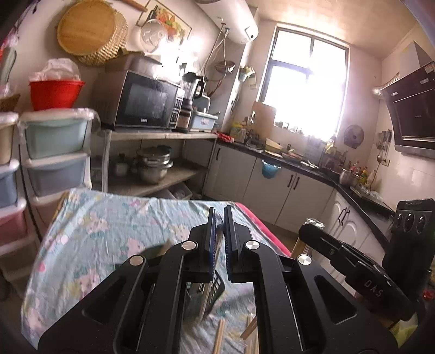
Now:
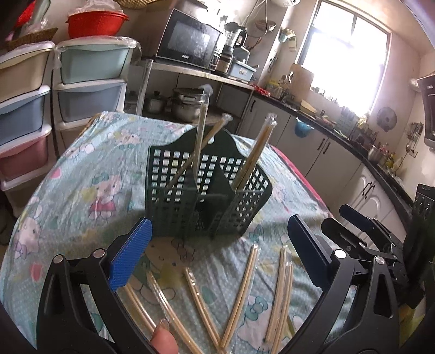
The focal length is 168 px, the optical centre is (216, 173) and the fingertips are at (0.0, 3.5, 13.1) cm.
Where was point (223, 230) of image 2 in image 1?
[192, 311]
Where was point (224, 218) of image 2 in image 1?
[192, 301]
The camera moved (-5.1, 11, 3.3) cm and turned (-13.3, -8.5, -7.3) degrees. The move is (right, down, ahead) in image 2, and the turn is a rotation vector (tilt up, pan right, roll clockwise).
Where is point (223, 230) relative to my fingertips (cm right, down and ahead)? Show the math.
Match in image 1: (192, 311)
Lens distortion: too large to triangulate
Depth by eye ≈ 27.0 cm
Right of the camera ≈ 1.0 cm
Down from the camera ≈ 9.4 cm
Offset = (right, down, depth) − fingertips = (1.0, 9.4, 27.0) − (0.0, 3.5, 13.1) = (1.0, 5.9, 13.9) cm
Between the fingers? no
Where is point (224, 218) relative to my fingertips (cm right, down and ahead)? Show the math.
Match in image 1: (192, 301)
Lens distortion: too large to triangulate
Depth by eye ≈ 24.9 cm
Right of the camera = (x − centre x) × depth ÷ focal length = (224 − 216) × 24.9 ÷ 168 = 1.2 cm
Down from the camera = (y − centre y) × depth ÷ focal length = (218 − 173) × 24.9 ÷ 168 = 6.7 cm
Offset = (right, down, depth) − fingertips = (1.2, 6.7, 24.9) − (0.0, 3.5, 13.1) = (1.2, 3.2, 11.8) cm
Between the fingers? no
